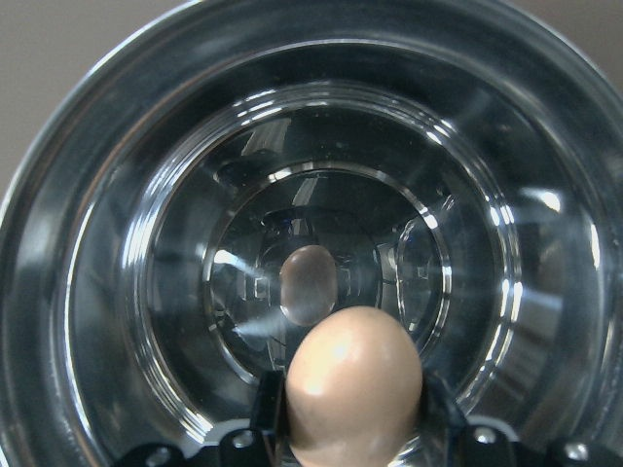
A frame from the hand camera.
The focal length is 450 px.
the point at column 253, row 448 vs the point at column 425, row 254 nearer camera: the point at column 253, row 448
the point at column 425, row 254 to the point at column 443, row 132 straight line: 0.068 m
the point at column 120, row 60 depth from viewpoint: 0.140 m
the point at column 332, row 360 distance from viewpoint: 0.130 m
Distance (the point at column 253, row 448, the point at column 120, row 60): 0.119 m
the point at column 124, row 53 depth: 0.139 m
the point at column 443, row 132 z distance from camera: 0.215 m
